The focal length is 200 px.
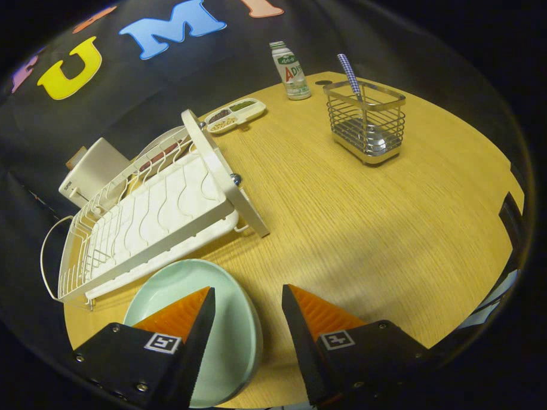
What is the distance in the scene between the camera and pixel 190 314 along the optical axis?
0.299 feet

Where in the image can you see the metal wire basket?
(366, 122)

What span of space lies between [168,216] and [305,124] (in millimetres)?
301

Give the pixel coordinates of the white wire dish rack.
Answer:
(148, 222)

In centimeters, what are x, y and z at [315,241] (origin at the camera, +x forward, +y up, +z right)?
(18.1, -3.9, 4.1)

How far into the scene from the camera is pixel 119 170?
38.5 centimetres

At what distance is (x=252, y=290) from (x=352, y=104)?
230 millimetres

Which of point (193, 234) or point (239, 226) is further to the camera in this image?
point (239, 226)

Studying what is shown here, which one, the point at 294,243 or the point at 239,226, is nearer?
the point at 294,243

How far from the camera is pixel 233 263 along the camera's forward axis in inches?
7.46

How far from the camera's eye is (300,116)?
359mm

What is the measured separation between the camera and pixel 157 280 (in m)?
0.177

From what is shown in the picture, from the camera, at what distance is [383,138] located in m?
0.209

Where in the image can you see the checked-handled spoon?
(352, 79)

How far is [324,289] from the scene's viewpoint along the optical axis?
0.147 meters

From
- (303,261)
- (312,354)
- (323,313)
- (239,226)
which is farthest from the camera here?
(239,226)

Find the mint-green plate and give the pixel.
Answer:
(232, 342)

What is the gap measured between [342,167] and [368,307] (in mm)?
185

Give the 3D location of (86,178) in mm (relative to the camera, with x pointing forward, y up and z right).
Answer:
(274, 76, -400)

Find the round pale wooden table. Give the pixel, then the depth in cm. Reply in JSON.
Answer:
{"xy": [369, 230], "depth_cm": 17.0}

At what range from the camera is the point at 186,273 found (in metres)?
0.180

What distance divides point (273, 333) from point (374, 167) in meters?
0.232
